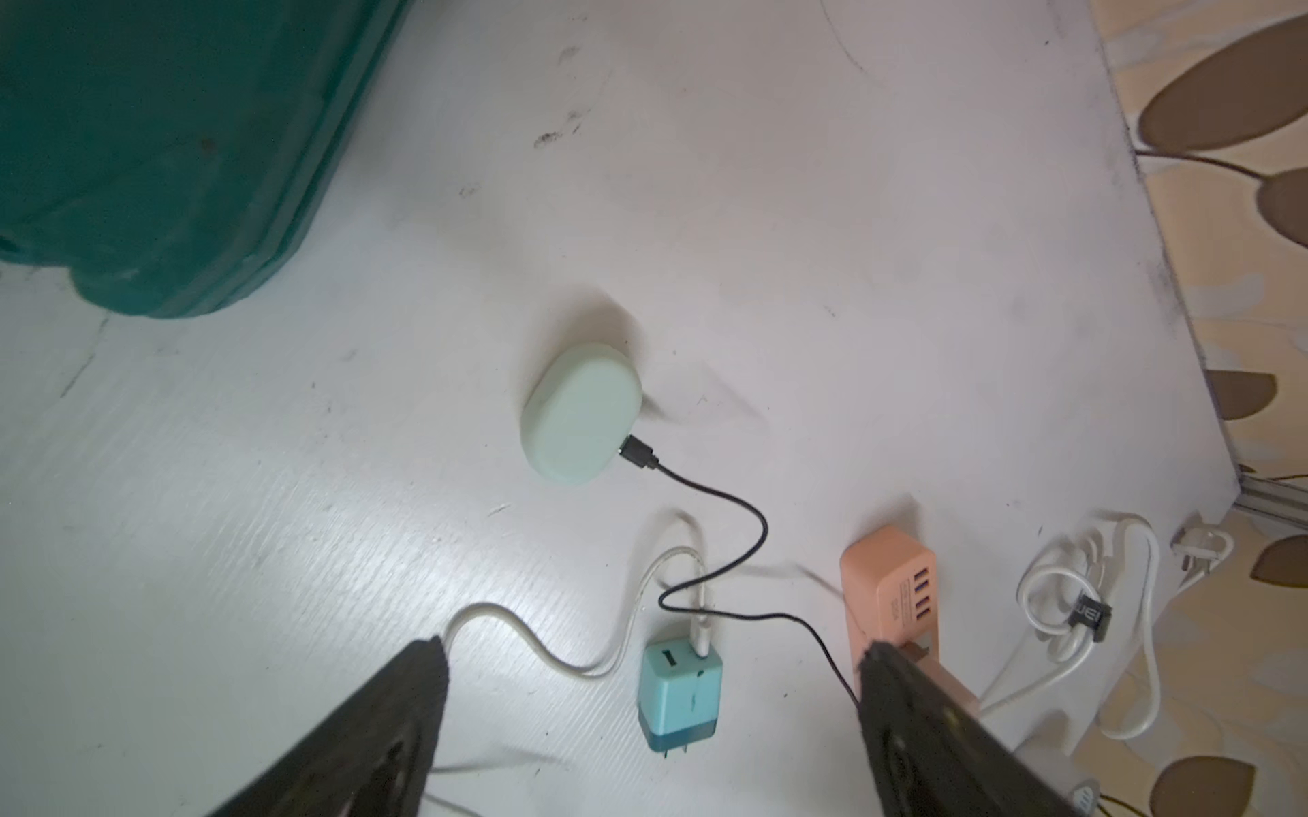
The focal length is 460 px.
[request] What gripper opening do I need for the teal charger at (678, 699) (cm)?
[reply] 4.4
